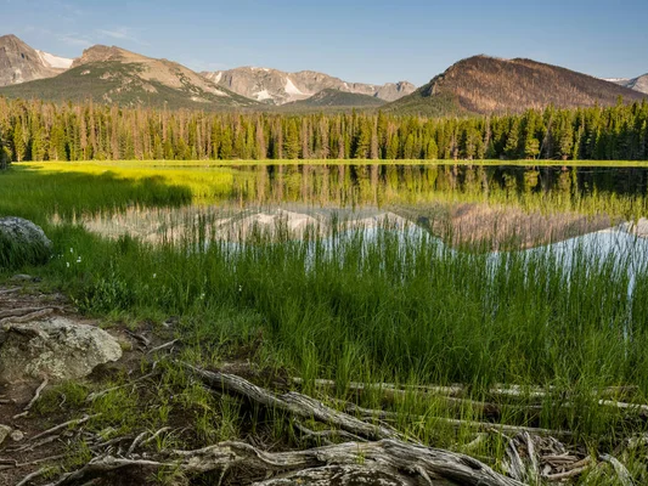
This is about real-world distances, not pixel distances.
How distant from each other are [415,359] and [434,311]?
3.22 ft

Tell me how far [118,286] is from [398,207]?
15.0m

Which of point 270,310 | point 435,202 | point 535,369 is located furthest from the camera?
point 435,202

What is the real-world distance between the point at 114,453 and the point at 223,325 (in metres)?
2.59

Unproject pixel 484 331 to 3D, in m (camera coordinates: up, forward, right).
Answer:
(-0.99, 5.53, 1.80)

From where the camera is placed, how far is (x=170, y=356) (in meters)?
5.00

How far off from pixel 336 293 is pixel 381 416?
3.17 meters

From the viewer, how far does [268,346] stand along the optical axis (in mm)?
5486

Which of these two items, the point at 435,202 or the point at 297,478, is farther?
the point at 435,202

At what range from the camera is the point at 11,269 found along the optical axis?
8.87 metres

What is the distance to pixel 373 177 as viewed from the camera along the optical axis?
45.3m

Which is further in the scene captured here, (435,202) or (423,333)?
(435,202)

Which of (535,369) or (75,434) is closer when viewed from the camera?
(75,434)

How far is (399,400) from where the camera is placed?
13.8ft

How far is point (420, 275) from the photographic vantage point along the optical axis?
7.73 m

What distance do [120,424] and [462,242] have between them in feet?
24.7

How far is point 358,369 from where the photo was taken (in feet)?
16.5

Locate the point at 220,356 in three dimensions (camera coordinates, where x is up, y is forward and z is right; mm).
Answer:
(-1178, 5144, -1070)

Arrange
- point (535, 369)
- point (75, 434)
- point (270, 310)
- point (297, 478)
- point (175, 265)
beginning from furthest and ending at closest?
point (175, 265), point (270, 310), point (535, 369), point (75, 434), point (297, 478)

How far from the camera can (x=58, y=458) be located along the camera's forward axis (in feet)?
11.2

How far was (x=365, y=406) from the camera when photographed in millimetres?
4308

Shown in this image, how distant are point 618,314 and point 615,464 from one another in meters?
3.74

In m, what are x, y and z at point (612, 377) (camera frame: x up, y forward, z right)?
(-1.29, 4.73, 2.78)
